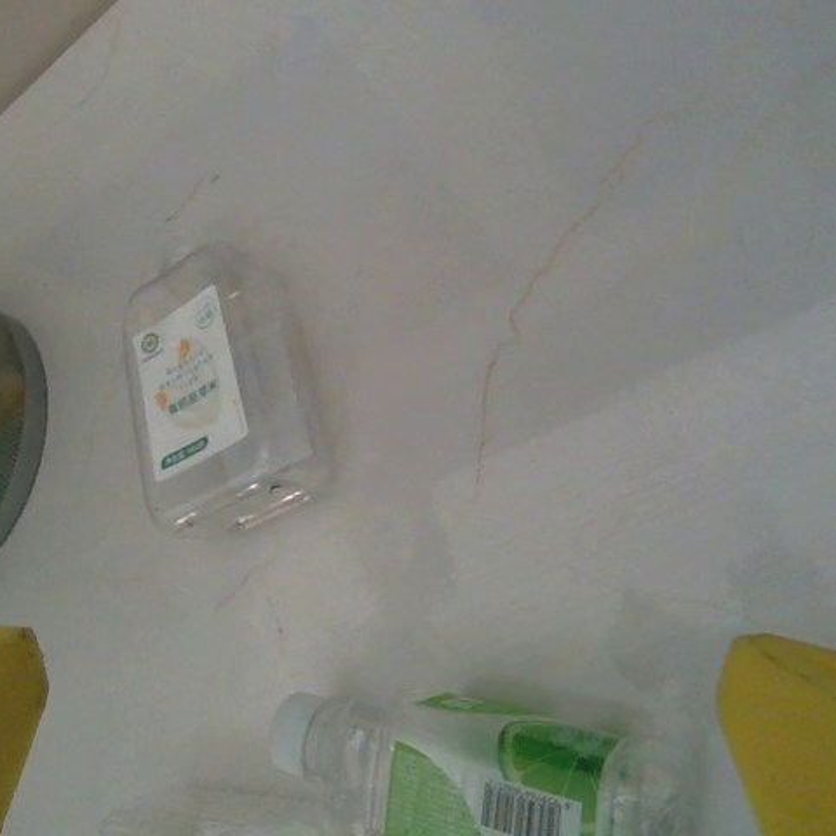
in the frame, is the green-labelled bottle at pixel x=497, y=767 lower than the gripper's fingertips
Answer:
Yes.
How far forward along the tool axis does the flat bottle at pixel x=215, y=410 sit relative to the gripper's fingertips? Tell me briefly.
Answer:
Roughly 22.6 cm.
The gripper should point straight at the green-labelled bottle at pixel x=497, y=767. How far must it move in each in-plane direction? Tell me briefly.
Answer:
Just 4.0 cm to the right and 13.4 cm down.
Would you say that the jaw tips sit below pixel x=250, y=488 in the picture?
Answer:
Yes.
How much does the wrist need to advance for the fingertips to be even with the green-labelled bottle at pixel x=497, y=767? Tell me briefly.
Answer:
Looks like 8.2 cm.
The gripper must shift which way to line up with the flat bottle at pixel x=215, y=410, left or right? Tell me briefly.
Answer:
Going by the photo, left.
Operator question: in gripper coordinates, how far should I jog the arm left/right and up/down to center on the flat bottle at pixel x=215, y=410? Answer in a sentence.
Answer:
The sideways and vertical offset from the gripper's axis to the flat bottle at pixel x=215, y=410 is 7.8 cm to the left and 7.2 cm down.
